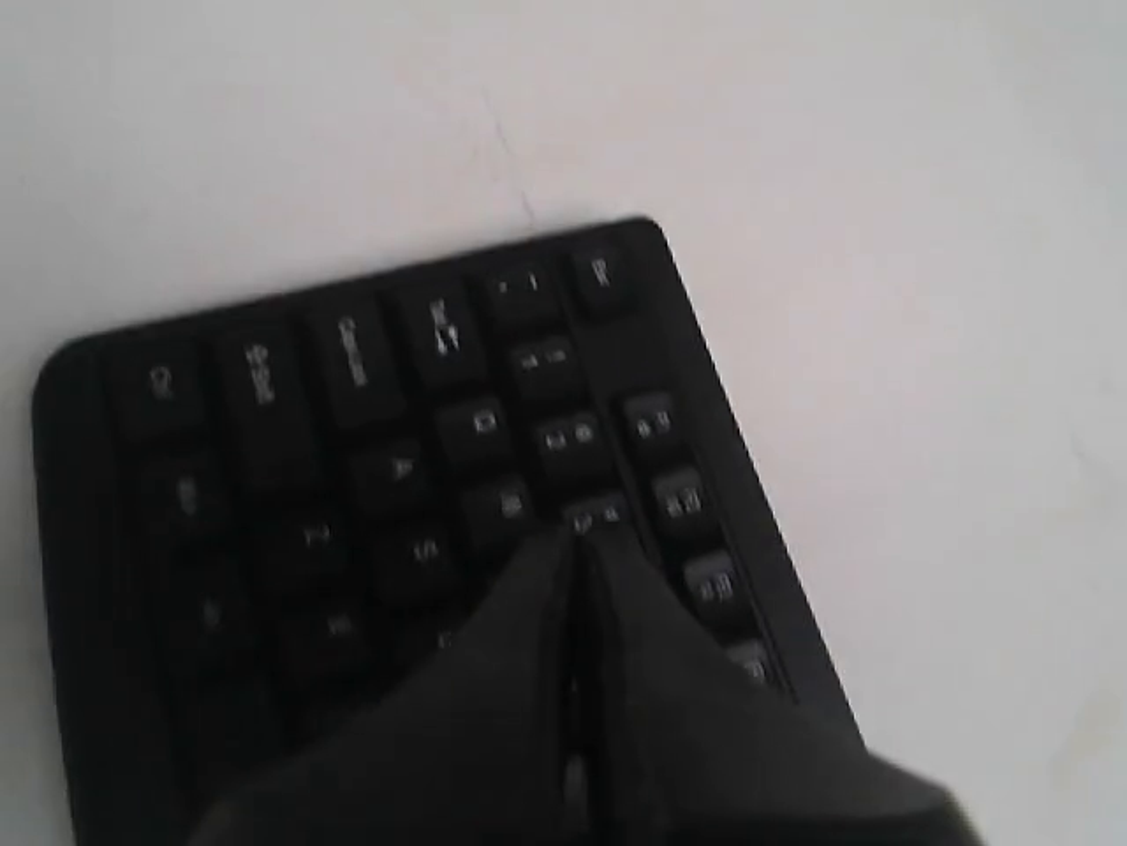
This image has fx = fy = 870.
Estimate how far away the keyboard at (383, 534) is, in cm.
17.0
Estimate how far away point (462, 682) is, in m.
0.074
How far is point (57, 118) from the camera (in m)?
0.205
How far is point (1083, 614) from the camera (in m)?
0.215
